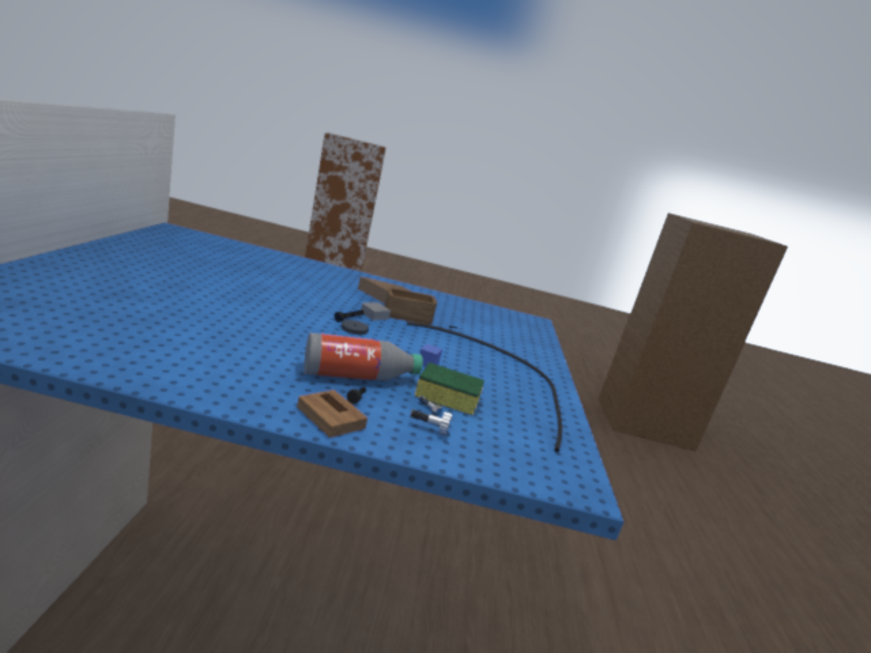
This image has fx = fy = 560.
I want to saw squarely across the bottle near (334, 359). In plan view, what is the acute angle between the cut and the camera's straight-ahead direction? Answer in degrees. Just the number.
16
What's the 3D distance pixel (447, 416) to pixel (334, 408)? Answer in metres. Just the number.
0.14
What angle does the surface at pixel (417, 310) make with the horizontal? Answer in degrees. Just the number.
90
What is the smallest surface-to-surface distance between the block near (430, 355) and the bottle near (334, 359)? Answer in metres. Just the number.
0.05
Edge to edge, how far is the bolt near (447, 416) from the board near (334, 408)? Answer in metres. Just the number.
0.06
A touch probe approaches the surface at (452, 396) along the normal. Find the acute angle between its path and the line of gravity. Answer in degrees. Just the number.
89
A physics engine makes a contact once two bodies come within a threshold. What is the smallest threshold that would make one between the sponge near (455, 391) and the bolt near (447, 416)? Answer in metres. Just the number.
0.06
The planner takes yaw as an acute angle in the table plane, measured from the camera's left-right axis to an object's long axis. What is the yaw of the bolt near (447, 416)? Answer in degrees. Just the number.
12
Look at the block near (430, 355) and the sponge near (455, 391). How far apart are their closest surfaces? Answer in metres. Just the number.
0.05
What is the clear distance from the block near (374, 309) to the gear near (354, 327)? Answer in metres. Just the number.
0.05
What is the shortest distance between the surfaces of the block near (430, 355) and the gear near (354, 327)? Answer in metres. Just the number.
0.12
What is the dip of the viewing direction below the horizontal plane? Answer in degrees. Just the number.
19
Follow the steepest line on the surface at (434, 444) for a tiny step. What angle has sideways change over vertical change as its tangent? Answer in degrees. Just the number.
90
